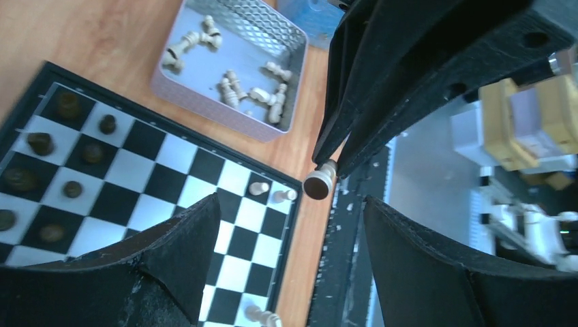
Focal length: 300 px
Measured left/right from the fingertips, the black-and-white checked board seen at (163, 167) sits 5.5 in left.
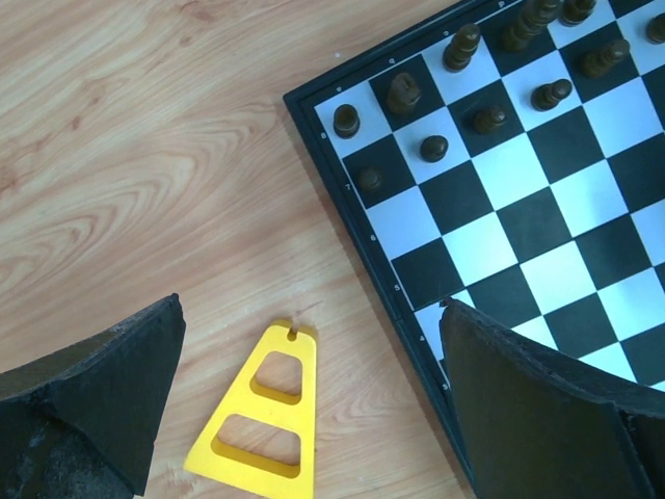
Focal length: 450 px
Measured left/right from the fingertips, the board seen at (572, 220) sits 6.2 in right.
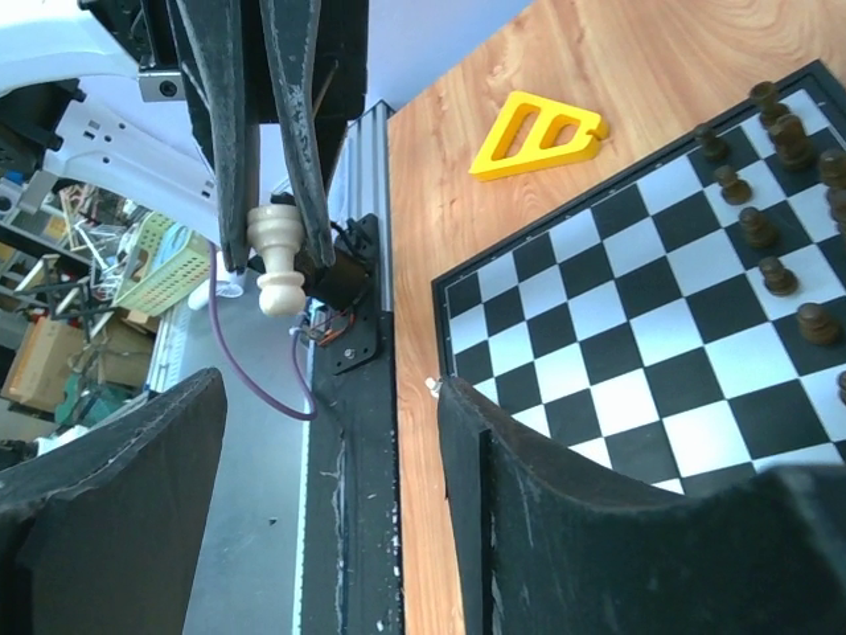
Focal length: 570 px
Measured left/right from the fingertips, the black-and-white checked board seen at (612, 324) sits 7.2 in right.
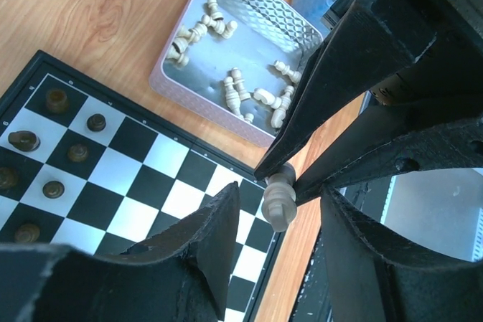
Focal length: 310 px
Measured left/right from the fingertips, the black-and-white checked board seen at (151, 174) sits 5.2 in left.
